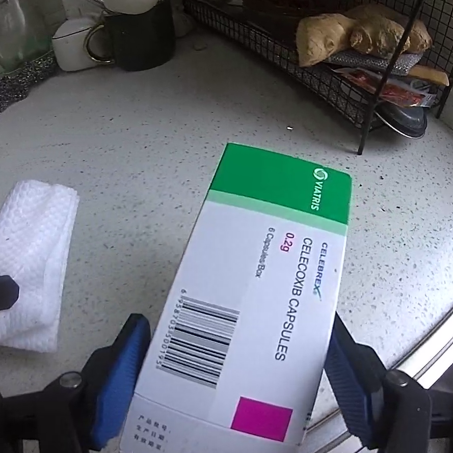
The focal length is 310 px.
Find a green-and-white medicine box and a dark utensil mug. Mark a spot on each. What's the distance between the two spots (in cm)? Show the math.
Green-and-white medicine box: pixel (263, 296), depth ≈ 9.9 cm
Dark utensil mug: pixel (140, 36), depth ≈ 31.0 cm
Gap across the image ≈ 29.6 cm
Depth gap = 31.0 − 9.9 = 21.1 cm
Total distance = √(gap across the image² + depth gap²) = √(29.6² + 21.1²) = 36.4 cm
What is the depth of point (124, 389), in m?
0.080
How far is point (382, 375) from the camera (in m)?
0.074
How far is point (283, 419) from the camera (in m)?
0.080
